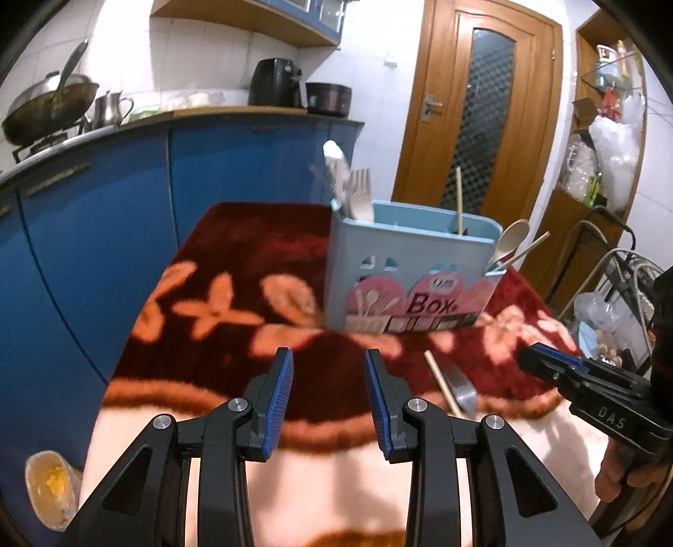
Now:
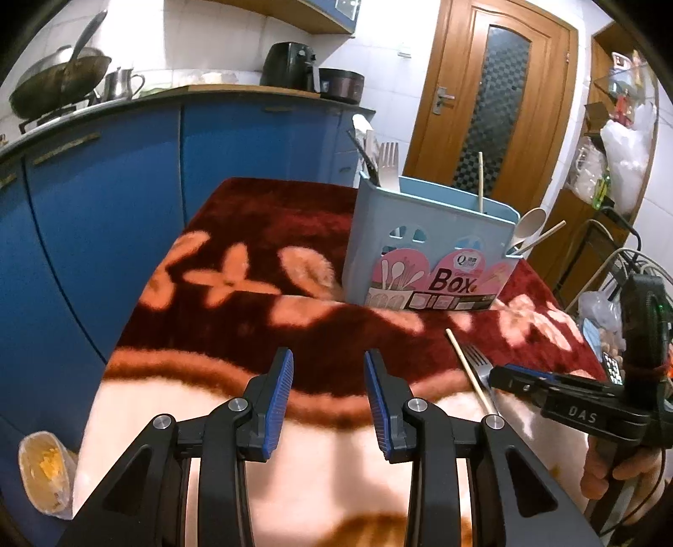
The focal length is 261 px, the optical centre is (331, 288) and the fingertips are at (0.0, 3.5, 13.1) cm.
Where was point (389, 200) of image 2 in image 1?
[358, 231]
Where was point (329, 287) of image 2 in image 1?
[312, 313]
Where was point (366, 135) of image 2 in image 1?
[336, 163]
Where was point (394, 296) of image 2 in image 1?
[372, 321]
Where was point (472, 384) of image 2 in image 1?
[450, 406]
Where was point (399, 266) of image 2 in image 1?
[373, 294]
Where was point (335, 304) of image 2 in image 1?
[314, 332]
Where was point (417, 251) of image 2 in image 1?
[390, 278]
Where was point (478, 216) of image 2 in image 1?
[451, 239]
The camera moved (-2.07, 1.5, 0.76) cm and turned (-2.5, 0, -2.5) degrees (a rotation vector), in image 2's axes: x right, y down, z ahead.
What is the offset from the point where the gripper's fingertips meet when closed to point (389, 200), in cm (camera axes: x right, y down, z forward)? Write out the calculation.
Same point in image 1: (358, 231)
Lens distortion: too large to triangulate
Depth ≈ 17.8 cm
Right of the camera ≈ 4.2 cm
Down from the camera ≈ -6.4 cm
From the fingertips = (right, down, depth) − fingertips = (4.2, -6.4, 17.8) − (0.0, 3.5, 13.1) = (4.2, -9.9, 4.7) cm
If I closed now, would that point be between the fingertips? no
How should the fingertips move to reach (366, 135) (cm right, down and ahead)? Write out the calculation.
Same point in image 1: (336, 163)
Lens distortion: too large to triangulate
Depth ≈ 19.6 cm
Right of the camera ≈ 3.1 cm
Down from the camera ≈ -13.2 cm
From the fingertips = (right, down, depth) − fingertips = (3.1, -13.2, 19.6) − (0.0, 3.5, 13.1) = (3.1, -16.7, 6.5) cm
If I closed now, would that point be between the fingertips? no
